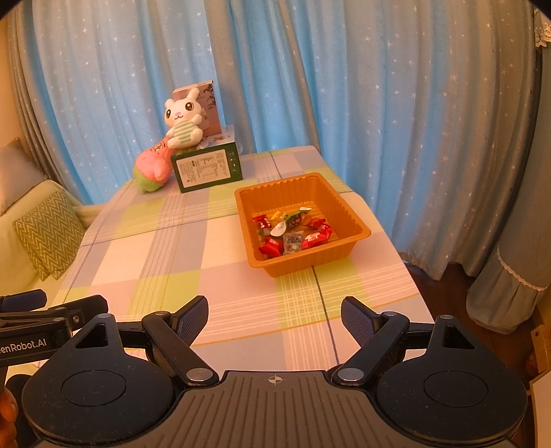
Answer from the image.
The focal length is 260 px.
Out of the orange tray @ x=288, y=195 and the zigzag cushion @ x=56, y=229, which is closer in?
The orange tray
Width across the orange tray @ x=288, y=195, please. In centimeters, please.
21.7 centimeters
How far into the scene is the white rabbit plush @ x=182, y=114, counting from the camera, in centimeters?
67.3 centimeters
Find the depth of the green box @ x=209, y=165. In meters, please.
0.738 meters
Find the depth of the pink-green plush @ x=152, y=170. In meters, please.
0.760 meters
